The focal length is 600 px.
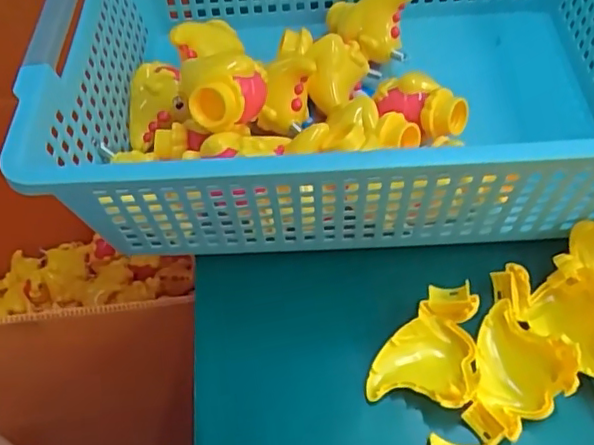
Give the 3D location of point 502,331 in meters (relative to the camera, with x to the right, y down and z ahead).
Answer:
(0.116, 0.061, 0.345)

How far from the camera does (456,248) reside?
0.387 meters

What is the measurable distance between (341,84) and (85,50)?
177 mm

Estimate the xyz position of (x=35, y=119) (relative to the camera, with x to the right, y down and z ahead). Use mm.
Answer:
(-145, -57, 330)

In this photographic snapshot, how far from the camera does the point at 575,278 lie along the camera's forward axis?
0.349 metres

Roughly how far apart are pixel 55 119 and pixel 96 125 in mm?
46

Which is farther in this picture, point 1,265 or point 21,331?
point 1,265

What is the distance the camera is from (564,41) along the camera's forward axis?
1.641 feet

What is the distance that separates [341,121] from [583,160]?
0.152m

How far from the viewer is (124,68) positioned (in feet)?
1.441

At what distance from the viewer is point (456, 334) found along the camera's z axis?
34.5 cm

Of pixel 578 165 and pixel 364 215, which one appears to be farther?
pixel 364 215

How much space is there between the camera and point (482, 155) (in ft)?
0.928

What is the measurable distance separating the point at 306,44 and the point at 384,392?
245mm

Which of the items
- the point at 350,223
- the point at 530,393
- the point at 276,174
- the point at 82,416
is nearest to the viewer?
the point at 276,174

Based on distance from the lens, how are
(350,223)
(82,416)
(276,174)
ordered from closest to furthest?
1. (276,174)
2. (350,223)
3. (82,416)

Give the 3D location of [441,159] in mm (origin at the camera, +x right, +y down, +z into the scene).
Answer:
(68, -30, 285)

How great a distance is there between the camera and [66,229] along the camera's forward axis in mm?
1014

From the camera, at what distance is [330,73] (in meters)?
0.426

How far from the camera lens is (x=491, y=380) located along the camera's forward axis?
13.15 inches

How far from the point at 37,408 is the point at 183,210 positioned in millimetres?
222

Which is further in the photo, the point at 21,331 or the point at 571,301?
the point at 21,331

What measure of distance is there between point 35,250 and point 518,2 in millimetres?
869
